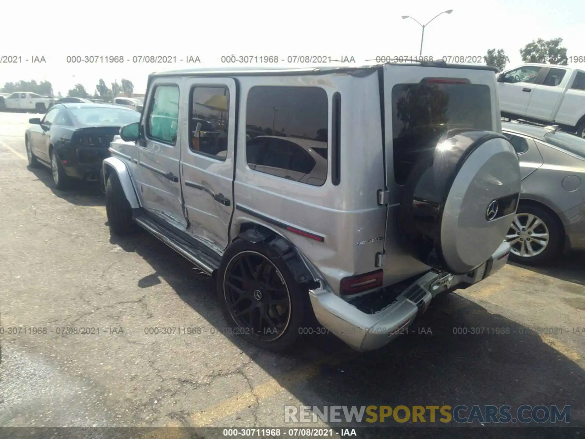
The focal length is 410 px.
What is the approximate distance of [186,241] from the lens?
4047mm

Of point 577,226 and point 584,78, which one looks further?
point 584,78

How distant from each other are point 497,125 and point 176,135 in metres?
2.77

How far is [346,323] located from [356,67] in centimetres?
150

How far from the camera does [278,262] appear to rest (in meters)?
2.77

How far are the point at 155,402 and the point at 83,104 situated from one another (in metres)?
6.92

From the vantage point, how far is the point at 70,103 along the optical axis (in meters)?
7.89

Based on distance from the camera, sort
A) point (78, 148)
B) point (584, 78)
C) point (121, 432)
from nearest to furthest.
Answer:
point (121, 432), point (78, 148), point (584, 78)

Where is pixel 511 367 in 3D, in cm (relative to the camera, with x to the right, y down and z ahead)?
(159, 107, 298)

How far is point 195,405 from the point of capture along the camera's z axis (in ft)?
8.37

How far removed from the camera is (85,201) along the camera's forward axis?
22.9 ft

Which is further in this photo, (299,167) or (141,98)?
(141,98)

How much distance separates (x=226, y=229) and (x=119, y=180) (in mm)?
2272

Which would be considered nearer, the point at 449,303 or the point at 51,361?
the point at 51,361

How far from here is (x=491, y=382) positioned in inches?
112

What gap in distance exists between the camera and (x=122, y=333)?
3.29m

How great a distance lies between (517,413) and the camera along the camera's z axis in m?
2.56

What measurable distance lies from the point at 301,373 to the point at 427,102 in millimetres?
2034

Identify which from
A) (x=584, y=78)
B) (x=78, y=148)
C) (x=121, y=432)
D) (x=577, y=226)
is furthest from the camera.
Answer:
(x=584, y=78)

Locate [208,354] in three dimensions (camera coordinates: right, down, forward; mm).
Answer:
(-622, 1000, 3053)

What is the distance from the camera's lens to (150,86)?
4402 mm

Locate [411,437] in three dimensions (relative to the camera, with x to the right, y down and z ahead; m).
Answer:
(0.69, 1.26, 2.38)

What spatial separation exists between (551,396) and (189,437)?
7.60 ft
